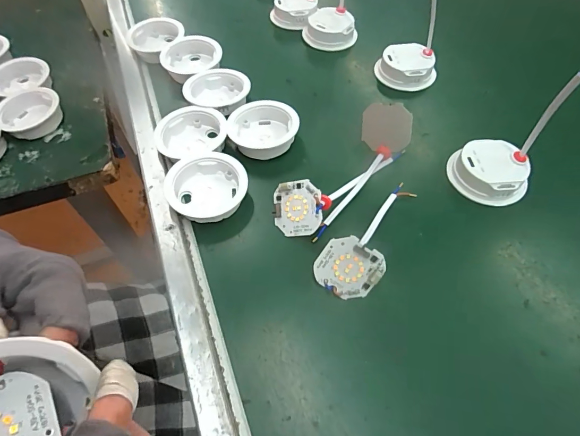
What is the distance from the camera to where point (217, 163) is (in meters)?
0.351

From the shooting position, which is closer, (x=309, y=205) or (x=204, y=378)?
(x=204, y=378)

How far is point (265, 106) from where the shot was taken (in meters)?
0.389

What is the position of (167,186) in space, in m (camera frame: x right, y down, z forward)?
(-0.110, -0.028, 0.329)

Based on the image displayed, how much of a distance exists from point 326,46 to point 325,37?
0.011 metres

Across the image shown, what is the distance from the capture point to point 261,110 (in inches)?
15.47

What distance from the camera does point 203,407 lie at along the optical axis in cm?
24.2

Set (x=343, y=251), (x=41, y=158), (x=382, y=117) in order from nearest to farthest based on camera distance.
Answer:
(x=343, y=251), (x=382, y=117), (x=41, y=158)

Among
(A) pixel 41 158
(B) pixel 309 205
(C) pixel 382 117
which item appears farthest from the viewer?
(A) pixel 41 158

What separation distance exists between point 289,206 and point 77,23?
1.663 feet

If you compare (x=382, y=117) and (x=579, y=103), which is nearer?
(x=382, y=117)

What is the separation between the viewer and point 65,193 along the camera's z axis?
40.9 cm

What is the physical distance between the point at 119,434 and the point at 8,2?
788 millimetres

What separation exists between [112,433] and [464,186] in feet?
1.083

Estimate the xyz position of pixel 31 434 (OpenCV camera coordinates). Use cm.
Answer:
(-10.3, 8.6, 14.6)

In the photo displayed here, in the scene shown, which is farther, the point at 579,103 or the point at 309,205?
the point at 579,103

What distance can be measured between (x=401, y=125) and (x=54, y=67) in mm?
463

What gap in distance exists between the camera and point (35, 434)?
0.146 m

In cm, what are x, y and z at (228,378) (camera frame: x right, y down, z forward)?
(-4.4, 11.4, 26.1)

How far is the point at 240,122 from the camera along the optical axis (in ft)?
1.285

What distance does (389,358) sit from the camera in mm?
1051

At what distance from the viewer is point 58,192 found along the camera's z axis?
1.332 ft

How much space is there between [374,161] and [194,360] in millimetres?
241
